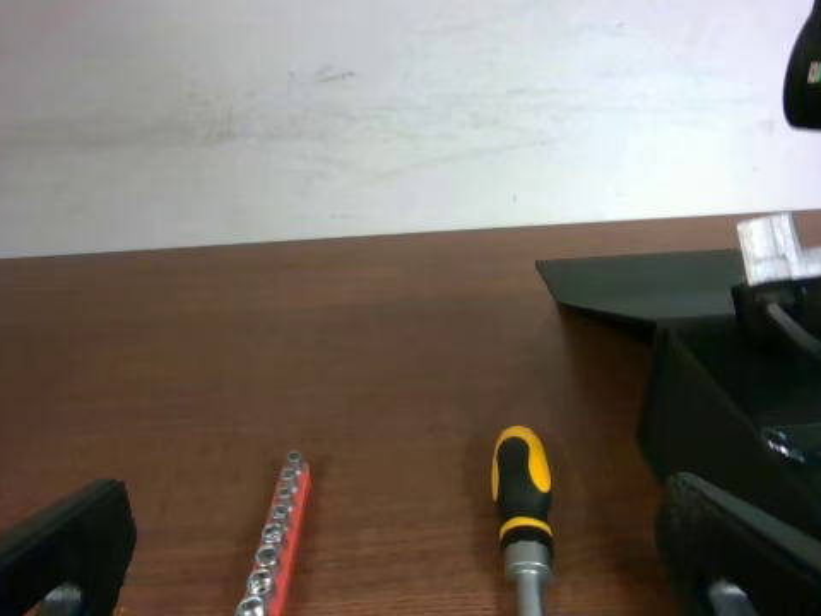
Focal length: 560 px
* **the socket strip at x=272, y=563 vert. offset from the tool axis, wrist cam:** Down: 144 millimetres.
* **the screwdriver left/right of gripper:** Right.
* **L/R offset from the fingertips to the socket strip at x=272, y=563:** Left: 57 millimetres.
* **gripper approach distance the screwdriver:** 153 millimetres.
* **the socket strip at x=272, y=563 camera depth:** 253 millimetres.
